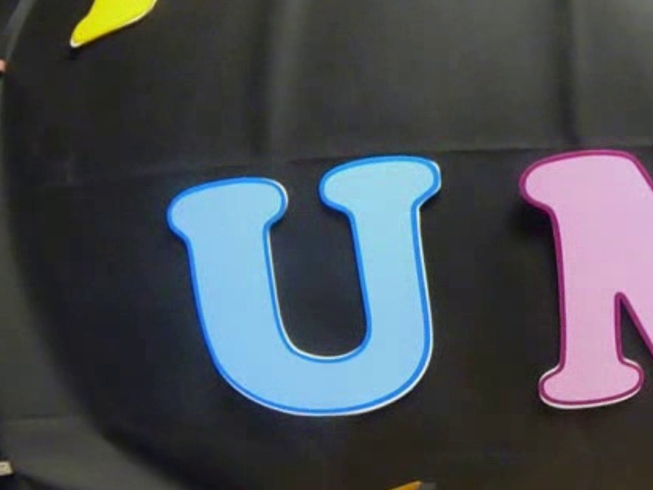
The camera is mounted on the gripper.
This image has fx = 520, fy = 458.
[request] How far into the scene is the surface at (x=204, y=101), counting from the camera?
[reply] 59.9 centimeters.
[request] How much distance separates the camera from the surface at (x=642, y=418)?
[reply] 43.4 centimeters.
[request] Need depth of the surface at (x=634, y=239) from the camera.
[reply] 41.6 centimeters.
